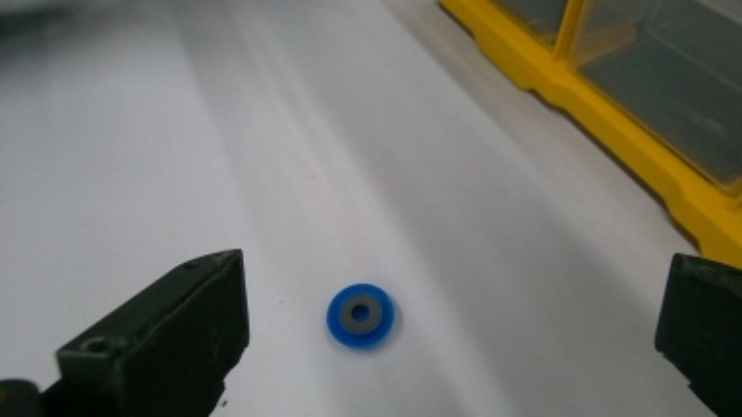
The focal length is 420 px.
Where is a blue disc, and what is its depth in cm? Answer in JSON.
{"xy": [362, 309], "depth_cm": 18.4}
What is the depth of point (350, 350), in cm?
17.9
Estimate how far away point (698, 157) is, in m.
0.192
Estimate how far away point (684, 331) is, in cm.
7.7
